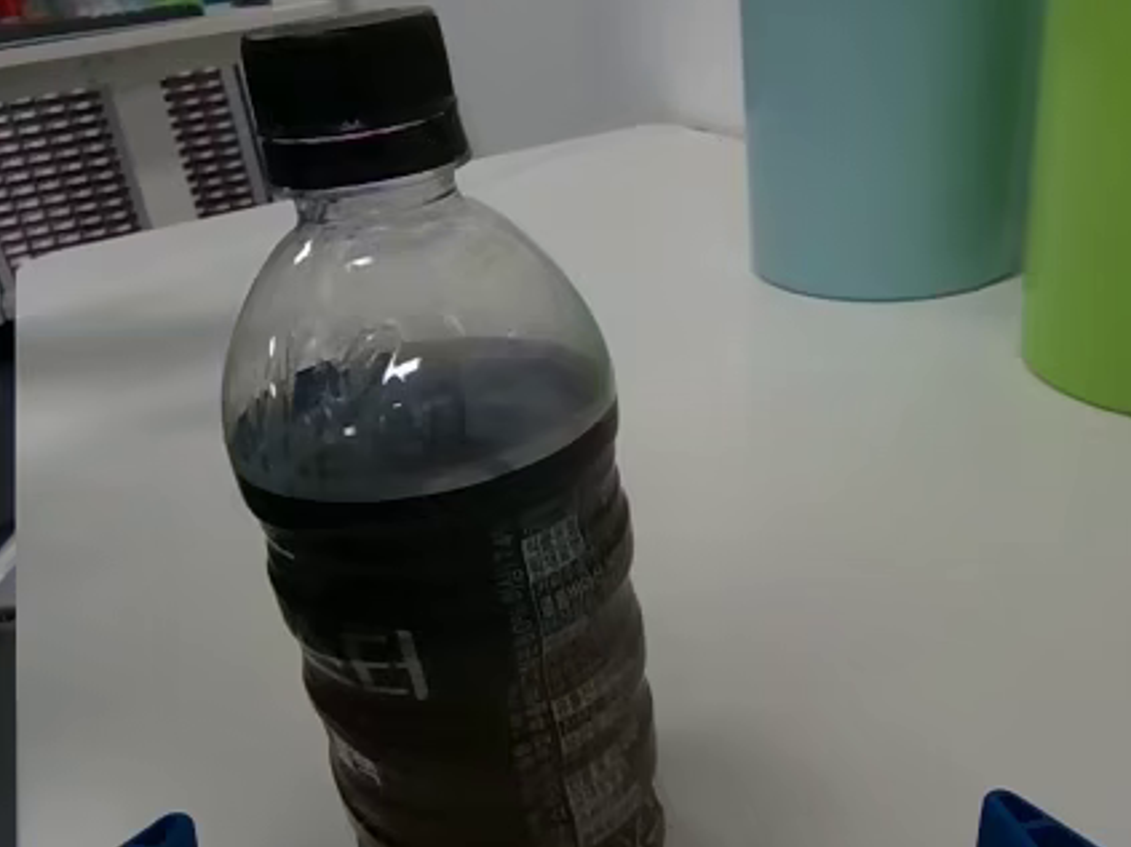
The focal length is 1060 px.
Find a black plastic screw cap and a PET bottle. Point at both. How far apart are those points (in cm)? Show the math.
Black plastic screw cap: pixel (354, 97), depth ≈ 15.2 cm
PET bottle: pixel (447, 530), depth ≈ 16.4 cm
Gap across the image ≈ 6.4 cm
Depth gap = 16.4 − 15.2 = 1.2 cm
Total distance = √(gap across the image² + depth gap²) = √(6.4² + 1.2²) = 6.5 cm
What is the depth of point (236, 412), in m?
0.17
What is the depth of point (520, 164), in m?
0.95
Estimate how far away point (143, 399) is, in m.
0.55
